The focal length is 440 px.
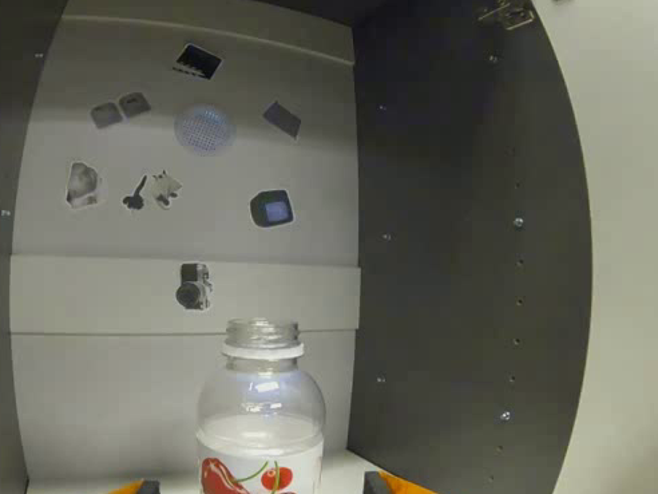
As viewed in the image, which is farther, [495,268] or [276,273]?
[276,273]

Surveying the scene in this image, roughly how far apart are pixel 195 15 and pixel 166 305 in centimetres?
38.0

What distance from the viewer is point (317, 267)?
44.5 cm

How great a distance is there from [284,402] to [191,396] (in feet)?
0.720

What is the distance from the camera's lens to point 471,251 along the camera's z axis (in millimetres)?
345

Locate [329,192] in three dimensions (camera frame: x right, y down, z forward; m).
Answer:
(0.002, -0.069, 0.472)

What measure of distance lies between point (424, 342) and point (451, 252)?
95mm

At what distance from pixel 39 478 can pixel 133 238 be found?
0.924 ft

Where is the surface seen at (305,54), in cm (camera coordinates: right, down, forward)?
(-1.9, -27.4, 48.7)

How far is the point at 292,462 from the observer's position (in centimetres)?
17.1

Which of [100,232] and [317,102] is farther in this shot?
[317,102]

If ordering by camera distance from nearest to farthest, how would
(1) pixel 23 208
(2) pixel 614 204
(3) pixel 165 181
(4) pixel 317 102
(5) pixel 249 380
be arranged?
(5) pixel 249 380, (2) pixel 614 204, (1) pixel 23 208, (3) pixel 165 181, (4) pixel 317 102

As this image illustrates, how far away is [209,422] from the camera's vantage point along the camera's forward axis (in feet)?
0.582

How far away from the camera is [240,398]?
0.585 ft

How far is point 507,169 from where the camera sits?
0.317 metres

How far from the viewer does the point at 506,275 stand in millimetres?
311

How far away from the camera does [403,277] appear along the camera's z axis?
1.360ft

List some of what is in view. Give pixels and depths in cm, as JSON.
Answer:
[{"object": "bottle", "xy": [260, 469], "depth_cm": 16.6}]
